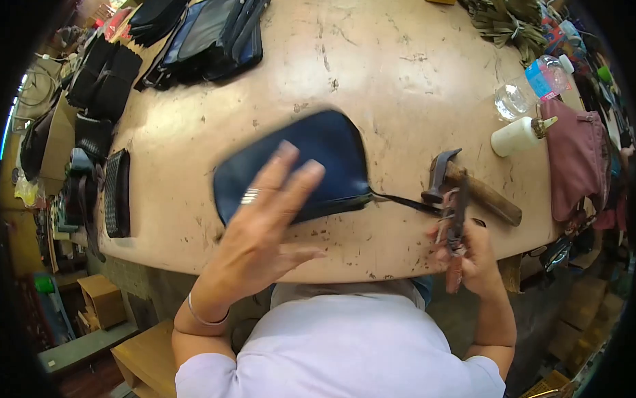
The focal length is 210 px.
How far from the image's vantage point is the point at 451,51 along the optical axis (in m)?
0.266

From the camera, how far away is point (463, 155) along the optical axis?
26.6cm

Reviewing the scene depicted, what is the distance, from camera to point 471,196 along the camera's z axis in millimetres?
249

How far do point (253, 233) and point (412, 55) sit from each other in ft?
1.217

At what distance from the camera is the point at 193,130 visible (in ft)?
1.019

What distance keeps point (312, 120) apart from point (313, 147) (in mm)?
31

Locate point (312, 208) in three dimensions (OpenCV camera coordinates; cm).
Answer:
(-0.6, 1.1, 23.2)

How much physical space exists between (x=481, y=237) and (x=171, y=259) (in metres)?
0.460

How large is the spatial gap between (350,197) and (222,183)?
0.186 meters

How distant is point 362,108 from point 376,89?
43 millimetres

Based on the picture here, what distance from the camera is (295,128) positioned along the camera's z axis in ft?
0.751

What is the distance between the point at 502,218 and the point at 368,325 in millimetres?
273

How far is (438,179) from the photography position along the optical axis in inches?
9.79

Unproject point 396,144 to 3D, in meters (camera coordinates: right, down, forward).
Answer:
(0.111, -0.078, 0.278)

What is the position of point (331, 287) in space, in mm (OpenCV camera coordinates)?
(21, 142, 315)

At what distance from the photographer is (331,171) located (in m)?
0.218

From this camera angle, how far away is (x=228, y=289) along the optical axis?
0.163m

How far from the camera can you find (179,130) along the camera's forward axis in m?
0.314
